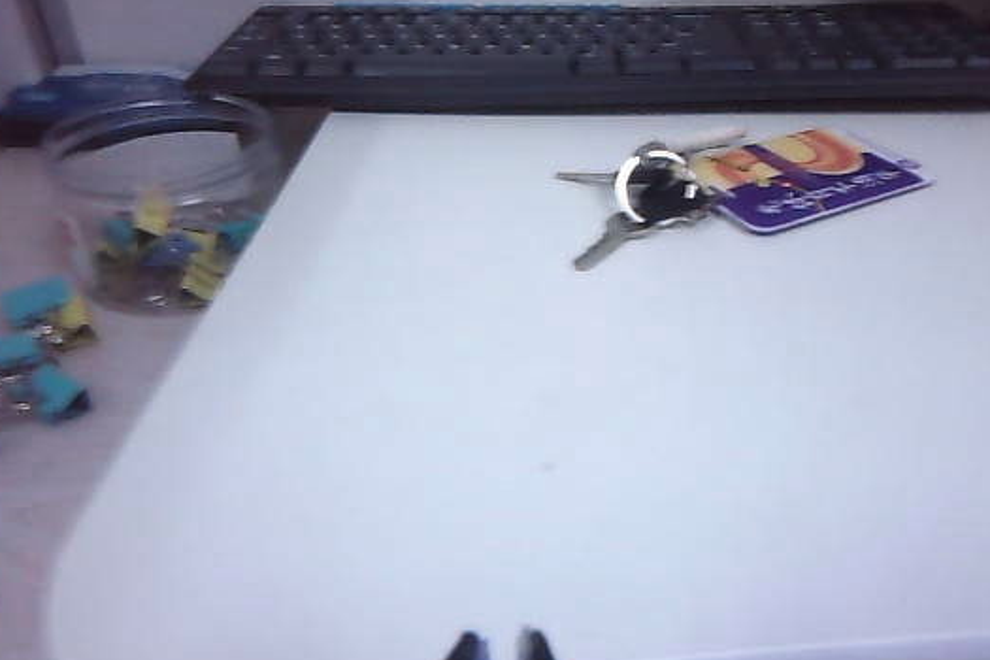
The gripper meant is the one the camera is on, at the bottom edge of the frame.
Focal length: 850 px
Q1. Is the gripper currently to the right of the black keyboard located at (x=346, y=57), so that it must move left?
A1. Yes

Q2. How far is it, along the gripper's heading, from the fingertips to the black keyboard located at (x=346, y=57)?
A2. 15.5 inches

